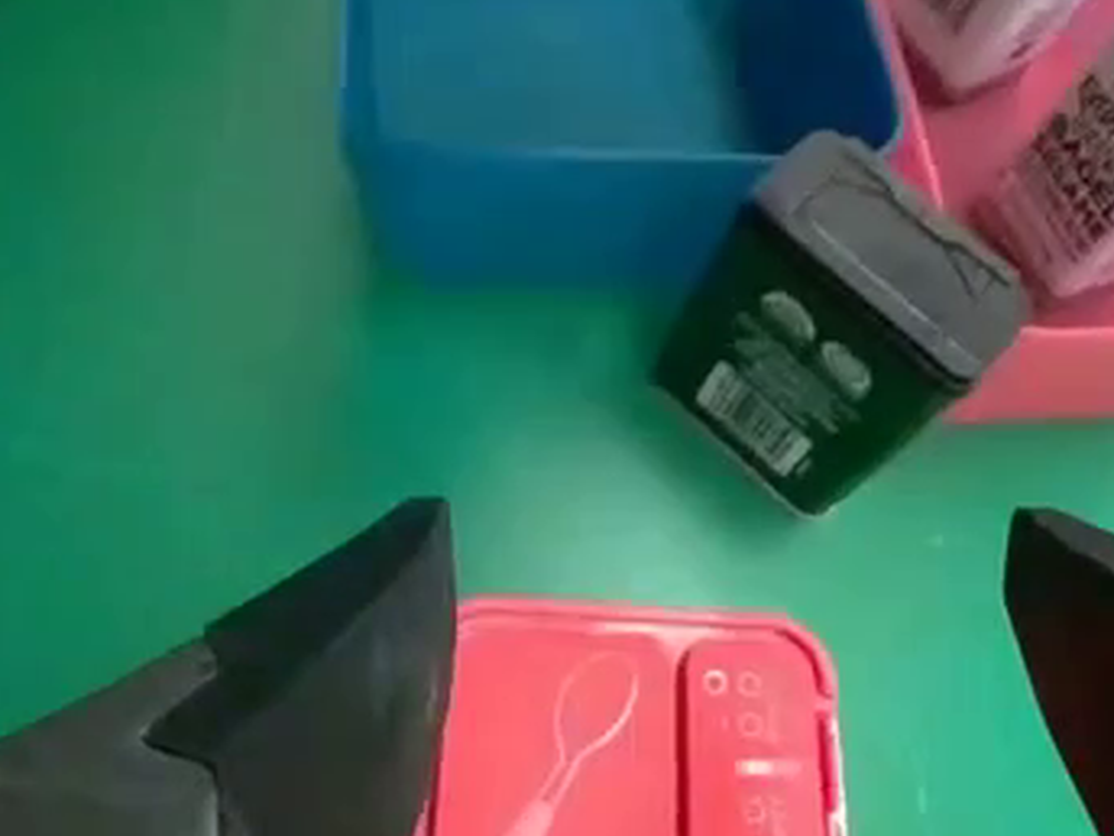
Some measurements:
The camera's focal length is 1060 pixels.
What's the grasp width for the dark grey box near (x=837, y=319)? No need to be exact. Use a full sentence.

The physical width of the dark grey box near (x=837, y=319) comes out to 0.05 m.

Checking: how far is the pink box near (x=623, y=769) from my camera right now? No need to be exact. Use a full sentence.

The depth of the pink box near (x=623, y=769) is 0.15 m.

